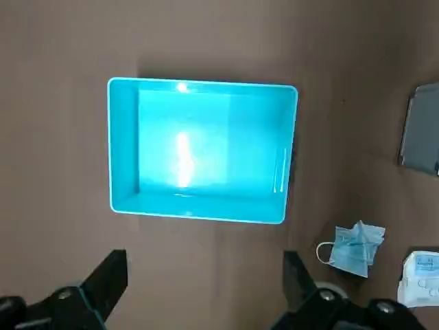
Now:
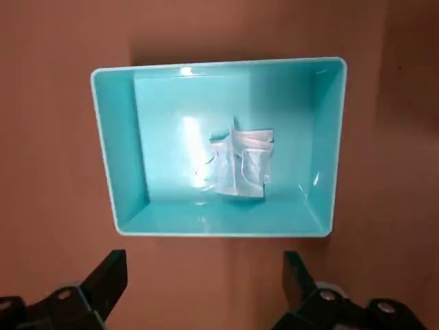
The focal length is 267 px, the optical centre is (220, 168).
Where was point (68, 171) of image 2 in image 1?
[74, 161]
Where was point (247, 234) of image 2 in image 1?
[218, 218]
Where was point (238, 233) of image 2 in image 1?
[211, 217]
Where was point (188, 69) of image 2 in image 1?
[184, 85]
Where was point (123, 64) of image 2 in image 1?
[132, 75]
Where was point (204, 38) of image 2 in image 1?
[197, 65]
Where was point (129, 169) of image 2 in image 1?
[127, 161]
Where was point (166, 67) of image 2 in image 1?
[166, 82]
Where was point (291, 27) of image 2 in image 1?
[264, 63]
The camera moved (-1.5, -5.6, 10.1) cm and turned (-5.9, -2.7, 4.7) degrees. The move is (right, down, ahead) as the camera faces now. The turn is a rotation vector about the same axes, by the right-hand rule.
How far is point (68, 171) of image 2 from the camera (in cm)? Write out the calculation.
In image 1: (74, 161)
Lens distortion: small
Corrected for the turn = (74, 161) rotated by (5.9, 2.7, -4.7) degrees = (88, 145)
Disparity in y = 145 - 171 = -26 px
Pixels from centre = 145 - 168 = -23 px
Depth = (focal length * move down - pixels from centre * move ahead) / disparity = (267 * (-5.6) - (-23) * 10.1) / (-26) = (-1495.2 - (-232.3)) / (-26) = -1262.9 / (-26) = 48.6 cm
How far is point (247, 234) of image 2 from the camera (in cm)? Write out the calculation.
In image 1: (218, 218)
Lens distortion: small
Corrected for the turn = (218, 218) rotated by (5.9, 2.7, -4.7) degrees = (233, 190)
Disparity in y = 190 - 234 = -44 px
Pixels from centre = 190 - 168 = 22 px
Depth = (focal length * move down - pixels from centre * move ahead) / disparity = (267 * (-5.6) - 22 * 10.1) / (-44) = (-1495.2 - 222.2) / (-44) = -1717.4 / (-44) = 39.0 cm
